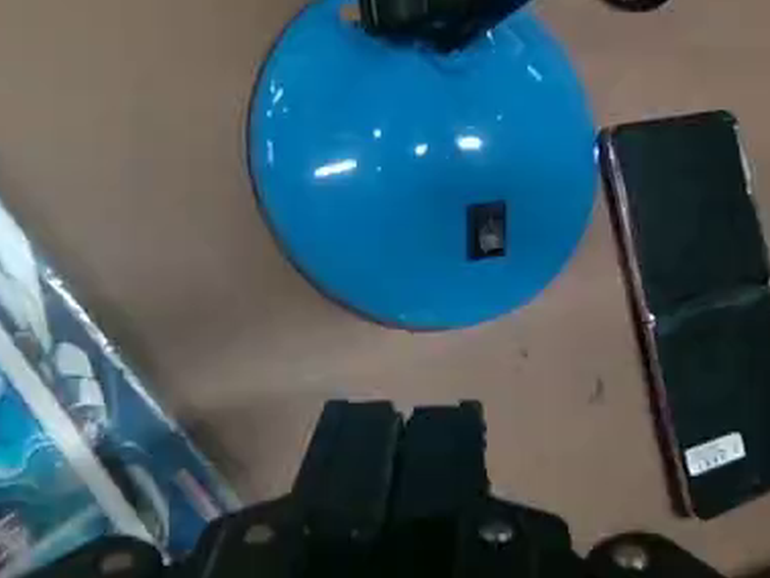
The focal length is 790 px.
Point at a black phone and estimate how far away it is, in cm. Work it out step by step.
Location: (697, 271)
Endpoints: (660, 120), (749, 496)
Apparent size = sqrt((749 - 660)^2 + (496 - 120)^2) = 386 px
Actual size: about 16.6 cm
Distance from the camera = focal length * actual size / apparent size = 790 * 16.6 / 386 = 34.0 cm
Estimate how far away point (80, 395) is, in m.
0.24
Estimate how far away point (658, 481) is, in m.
0.33
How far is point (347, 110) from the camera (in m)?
0.29
